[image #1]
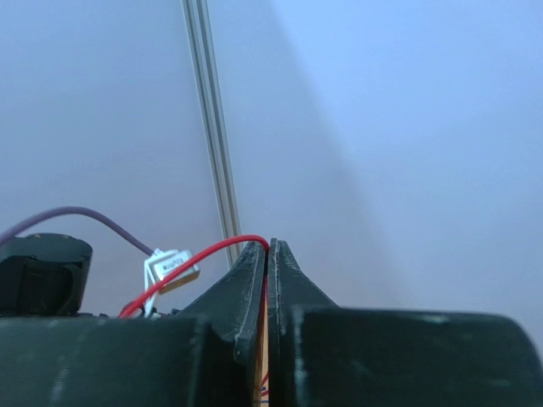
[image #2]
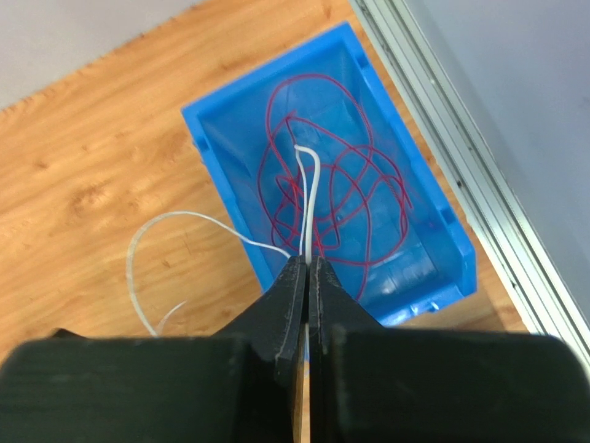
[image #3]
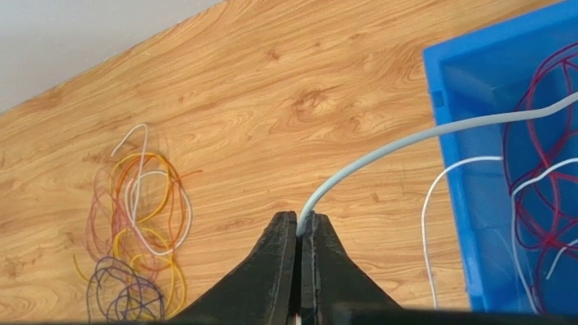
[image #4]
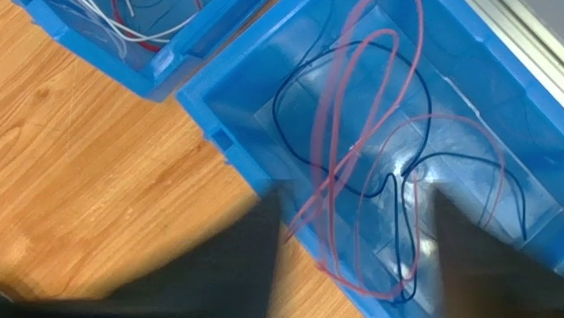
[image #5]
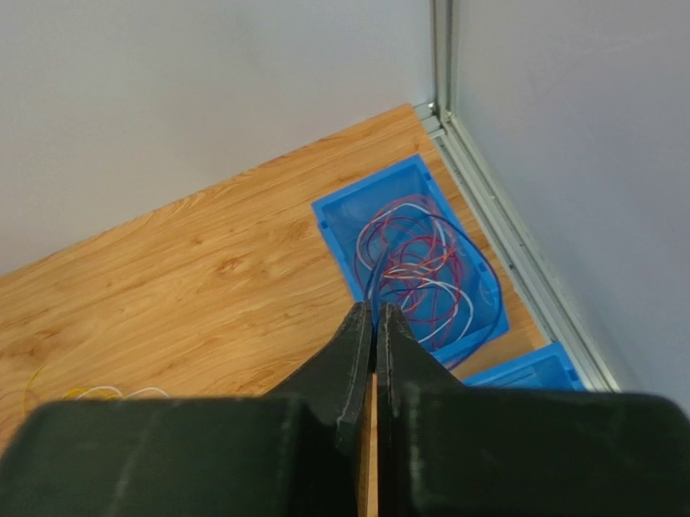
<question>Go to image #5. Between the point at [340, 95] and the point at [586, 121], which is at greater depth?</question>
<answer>The point at [340, 95].</answer>
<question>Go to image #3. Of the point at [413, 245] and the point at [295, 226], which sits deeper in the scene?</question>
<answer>I'd go with the point at [413, 245].</answer>
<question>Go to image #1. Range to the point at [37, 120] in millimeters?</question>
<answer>Close to 563 mm.</answer>
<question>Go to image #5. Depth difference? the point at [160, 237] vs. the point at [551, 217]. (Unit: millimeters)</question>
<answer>It's 177 mm farther away.</answer>
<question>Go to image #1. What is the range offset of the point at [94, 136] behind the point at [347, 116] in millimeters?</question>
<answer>Around 84 mm, I think.</answer>
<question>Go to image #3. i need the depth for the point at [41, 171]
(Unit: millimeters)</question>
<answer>Roughly 854 mm from the viewpoint.</answer>
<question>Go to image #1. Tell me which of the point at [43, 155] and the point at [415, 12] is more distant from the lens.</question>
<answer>I'd go with the point at [43, 155].</answer>
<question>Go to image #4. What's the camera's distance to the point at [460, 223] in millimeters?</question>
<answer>The point at [460, 223] sits about 102 mm away.</answer>
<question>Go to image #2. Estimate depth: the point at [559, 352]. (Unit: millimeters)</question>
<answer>The camera is 33 mm from the point at [559, 352].</answer>
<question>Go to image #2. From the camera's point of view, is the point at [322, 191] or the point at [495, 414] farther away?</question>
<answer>The point at [322, 191], by depth.</answer>
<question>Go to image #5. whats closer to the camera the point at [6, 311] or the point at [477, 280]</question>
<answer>Closer: the point at [477, 280]</answer>
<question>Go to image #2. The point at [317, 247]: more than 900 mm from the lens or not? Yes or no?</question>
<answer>no</answer>
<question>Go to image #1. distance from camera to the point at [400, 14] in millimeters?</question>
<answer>434 mm from the camera.</answer>
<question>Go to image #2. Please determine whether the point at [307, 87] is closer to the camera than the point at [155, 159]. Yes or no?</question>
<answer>yes</answer>
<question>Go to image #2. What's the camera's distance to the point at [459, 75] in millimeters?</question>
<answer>414 mm or so.</answer>
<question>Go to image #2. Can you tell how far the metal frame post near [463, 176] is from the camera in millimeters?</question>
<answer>Maybe 419 mm.</answer>
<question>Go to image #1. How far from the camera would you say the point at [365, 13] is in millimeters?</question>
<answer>Estimated at 464 mm.</answer>
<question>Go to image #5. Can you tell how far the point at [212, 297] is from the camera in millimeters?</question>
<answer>Approximately 693 mm.</answer>
